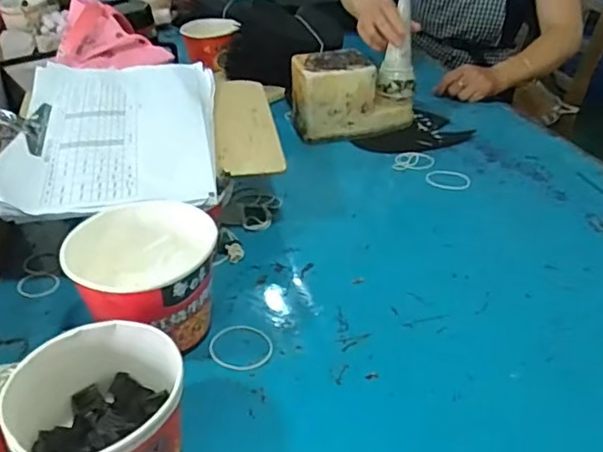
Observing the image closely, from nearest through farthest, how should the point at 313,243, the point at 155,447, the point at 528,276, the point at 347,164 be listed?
the point at 155,447 < the point at 528,276 < the point at 313,243 < the point at 347,164

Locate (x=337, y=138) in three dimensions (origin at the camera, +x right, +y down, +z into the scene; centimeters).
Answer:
(5.8, -14.2, 93.4)

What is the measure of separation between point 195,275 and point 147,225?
0.334 feet

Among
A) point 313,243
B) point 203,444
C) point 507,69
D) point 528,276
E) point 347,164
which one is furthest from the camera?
point 507,69

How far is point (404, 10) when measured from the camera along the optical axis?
907 mm

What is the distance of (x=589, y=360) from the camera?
1.734 ft

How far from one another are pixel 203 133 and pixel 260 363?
30.3cm

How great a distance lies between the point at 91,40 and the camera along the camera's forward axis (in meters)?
0.942

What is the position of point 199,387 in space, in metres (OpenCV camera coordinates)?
(-0.089, 0.142, 0.504)

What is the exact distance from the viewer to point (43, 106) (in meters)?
0.740

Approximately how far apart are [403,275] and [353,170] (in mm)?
259

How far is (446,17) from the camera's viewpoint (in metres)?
1.381

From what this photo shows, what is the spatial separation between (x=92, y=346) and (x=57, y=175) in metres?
0.245

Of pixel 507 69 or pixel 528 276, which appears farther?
pixel 507 69

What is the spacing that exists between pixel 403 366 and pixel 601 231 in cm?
35.8

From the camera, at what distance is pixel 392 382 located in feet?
1.669

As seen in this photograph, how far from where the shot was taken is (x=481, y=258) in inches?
26.00

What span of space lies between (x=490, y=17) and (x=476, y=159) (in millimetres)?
641

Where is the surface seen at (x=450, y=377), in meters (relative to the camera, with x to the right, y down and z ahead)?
(0.133, 0.135, 0.514)

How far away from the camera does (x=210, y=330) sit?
564mm

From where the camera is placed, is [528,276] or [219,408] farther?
[528,276]

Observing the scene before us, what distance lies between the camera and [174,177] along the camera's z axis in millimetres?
624

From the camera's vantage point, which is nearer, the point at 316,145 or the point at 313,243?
the point at 313,243
